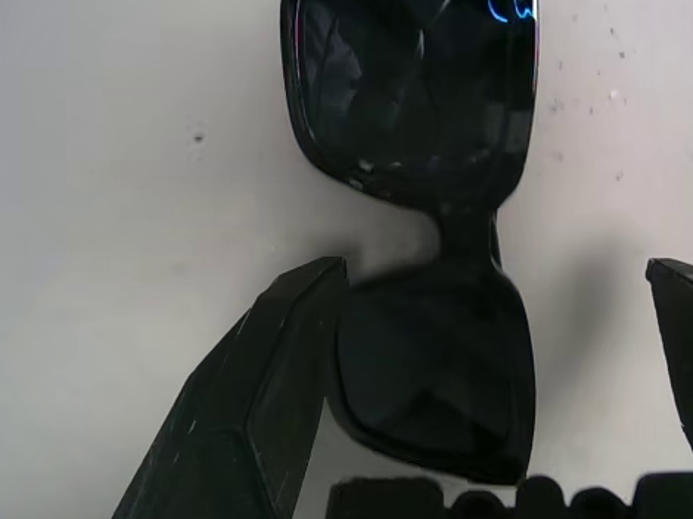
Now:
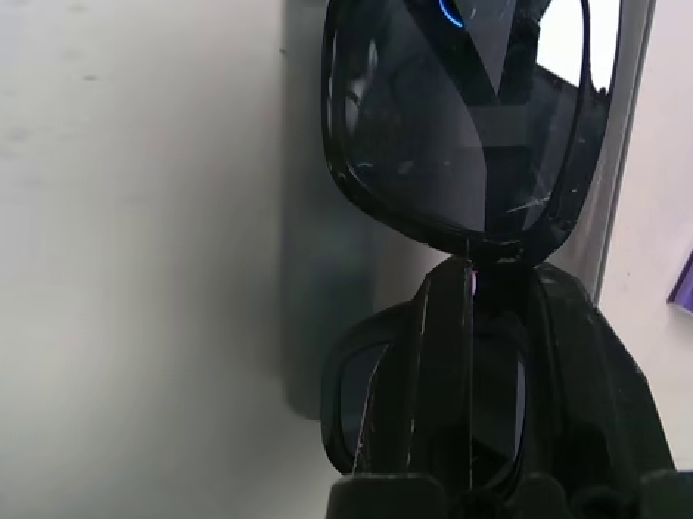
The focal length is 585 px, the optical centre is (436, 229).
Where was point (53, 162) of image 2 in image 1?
[578, 137]
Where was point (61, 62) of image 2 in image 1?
[606, 42]
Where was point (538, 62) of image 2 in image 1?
out of view
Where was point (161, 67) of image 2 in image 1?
[680, 49]
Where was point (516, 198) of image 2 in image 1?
moved
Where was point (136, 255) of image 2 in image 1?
[616, 230]
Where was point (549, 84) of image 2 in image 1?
out of view
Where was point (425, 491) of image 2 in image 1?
on the gripper
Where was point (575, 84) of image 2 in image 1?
out of view
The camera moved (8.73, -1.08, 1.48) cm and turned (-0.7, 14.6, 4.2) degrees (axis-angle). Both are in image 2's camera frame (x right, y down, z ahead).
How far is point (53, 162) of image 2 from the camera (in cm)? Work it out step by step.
Match in image 1: (578, 137)
Lens distortion: small
Without the rotation = (578, 137) rotated by (0.7, -14.6, -4.2) degrees = (419, 128)
Disparity in x = 419 − 53 = 366 px
Pixels from centre = 419 − 436 = -17 px
Depth = (focal length × move right − pixels from centre × move ahead) / disparity = (585 × 8.73 − (-17) × 1.48) / 366 = (5107.05 − (-25.16)) / 366 = 5132.21 / 366 = 14.0 cm
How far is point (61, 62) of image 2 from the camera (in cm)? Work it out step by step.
Match in image 1: (606, 42)
Lens distortion: small
Without the rotation = (606, 42) rotated by (0.7, -14.6, -4.2) degrees = (439, 35)
Disparity in x = 439 − 61 = 378 px
Pixels from centre = 439 − 436 = 3 px
Depth = (focal length × move right − pixels from centre × move ahead) / disparity = (585 × 8.73 − 3 × 1.48) / 378 = (5107.05 − 4.44) / 378 = 5102.61 / 378 = 13.5 cm
